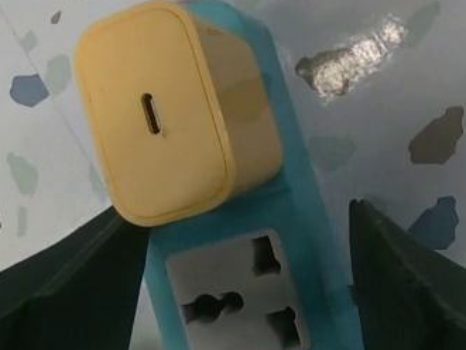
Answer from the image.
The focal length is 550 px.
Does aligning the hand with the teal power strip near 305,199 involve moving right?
yes

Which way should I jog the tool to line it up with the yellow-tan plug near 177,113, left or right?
I'm going with left.

